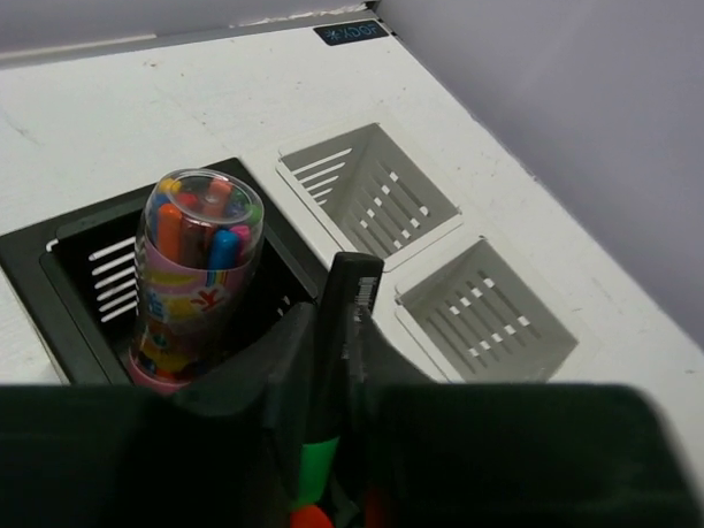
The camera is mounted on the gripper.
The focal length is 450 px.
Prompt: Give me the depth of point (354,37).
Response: 55.6 centimetres

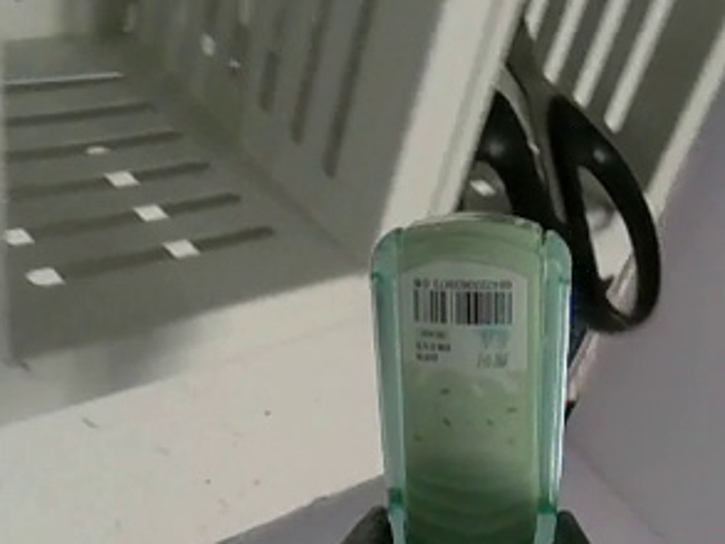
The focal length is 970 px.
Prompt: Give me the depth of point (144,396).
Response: 40.2 centimetres

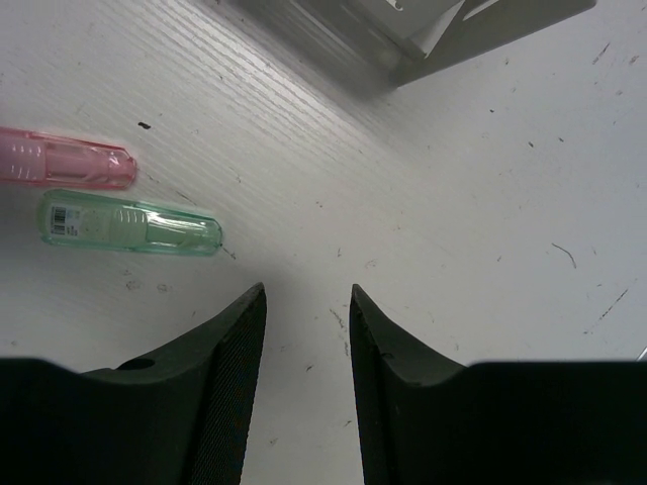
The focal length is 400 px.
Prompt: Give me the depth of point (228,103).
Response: 20.2 centimetres

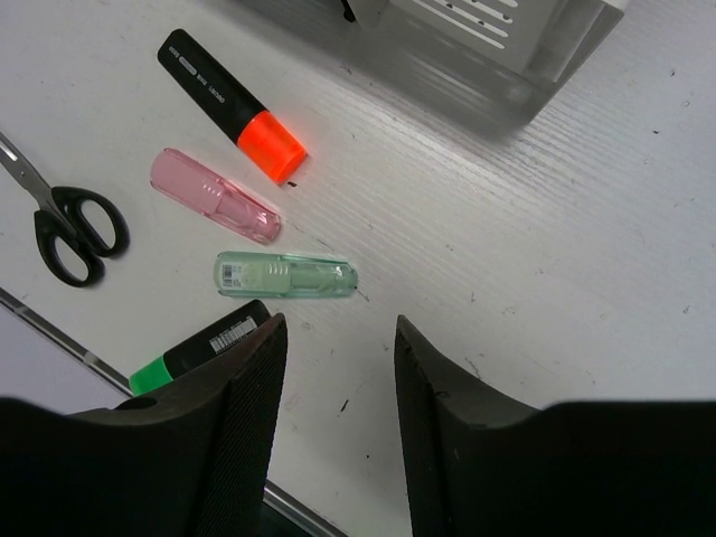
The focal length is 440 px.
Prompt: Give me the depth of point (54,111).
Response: 28.3 centimetres

